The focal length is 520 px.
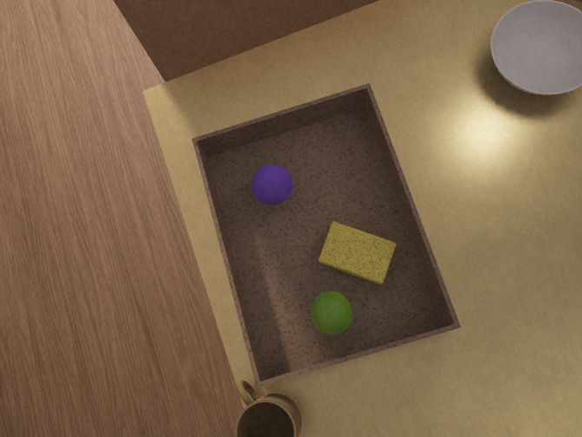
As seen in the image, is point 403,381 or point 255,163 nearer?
point 403,381

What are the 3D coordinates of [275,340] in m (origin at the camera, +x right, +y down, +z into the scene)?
(-0.024, 0.192, 0.826)

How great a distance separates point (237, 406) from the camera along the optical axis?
64.99 inches

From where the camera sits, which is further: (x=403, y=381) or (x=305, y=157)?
(x=305, y=157)

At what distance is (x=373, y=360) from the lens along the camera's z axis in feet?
2.65

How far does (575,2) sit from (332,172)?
1.55m

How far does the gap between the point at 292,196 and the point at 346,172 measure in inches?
3.96

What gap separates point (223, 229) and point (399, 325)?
1.036 ft

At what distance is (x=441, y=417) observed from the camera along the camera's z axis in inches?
30.77

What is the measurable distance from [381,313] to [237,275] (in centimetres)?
23.6

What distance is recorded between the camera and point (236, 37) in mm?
1346

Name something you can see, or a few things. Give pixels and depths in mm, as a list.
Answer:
- bowl (546,47): 908 mm
- mug (267,414): 799 mm
- sponge (357,253): 817 mm
- ball (272,185): 822 mm

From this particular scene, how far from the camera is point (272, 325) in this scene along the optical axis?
2.730 ft

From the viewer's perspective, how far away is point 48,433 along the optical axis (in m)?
1.68

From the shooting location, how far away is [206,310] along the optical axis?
5.687ft

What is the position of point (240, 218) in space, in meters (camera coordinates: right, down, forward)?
(-0.086, -0.001, 0.880)

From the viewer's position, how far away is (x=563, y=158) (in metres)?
0.86
